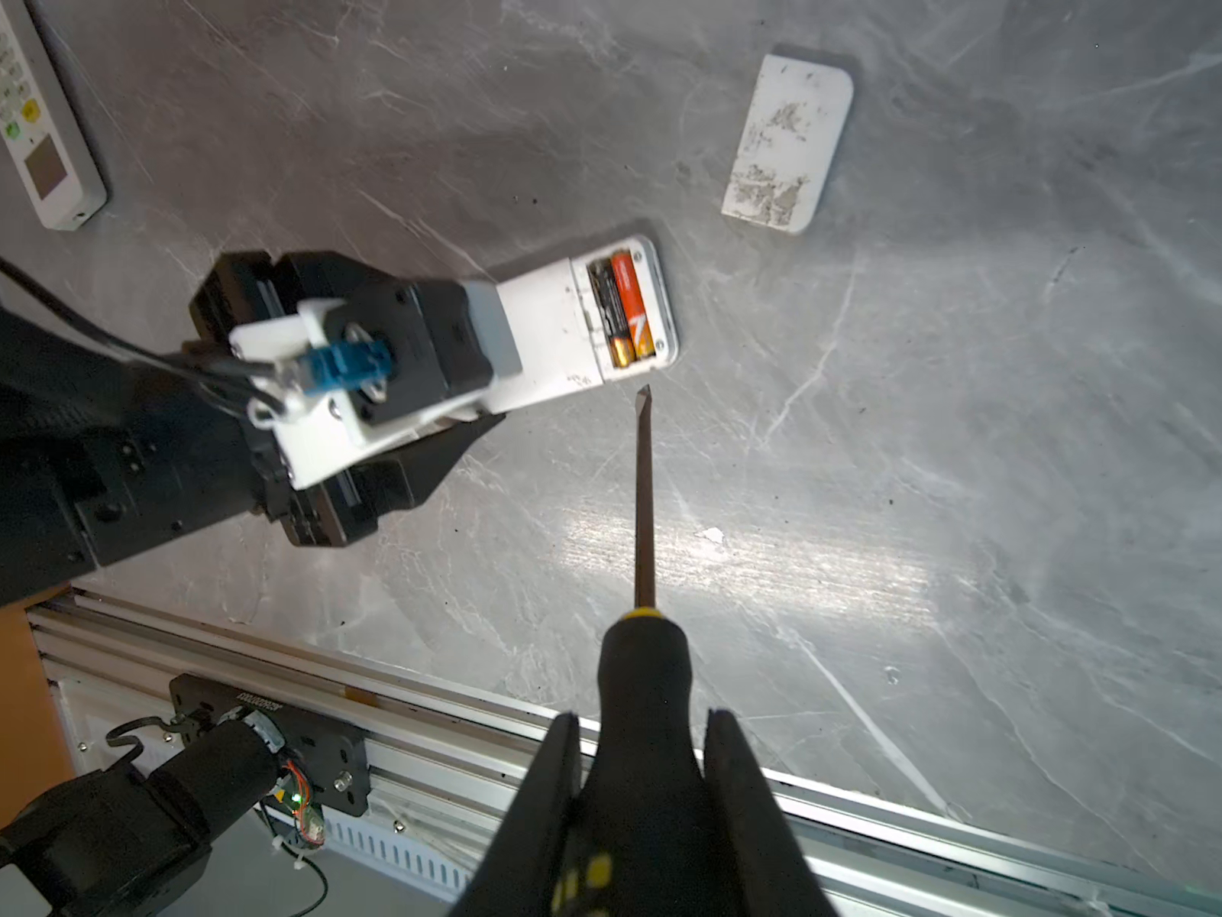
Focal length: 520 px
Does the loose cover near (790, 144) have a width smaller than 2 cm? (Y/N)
N

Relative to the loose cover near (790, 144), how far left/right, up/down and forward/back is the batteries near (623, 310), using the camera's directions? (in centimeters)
left by 6.6 cm; down by 5.3 cm; forward by 3.2 cm

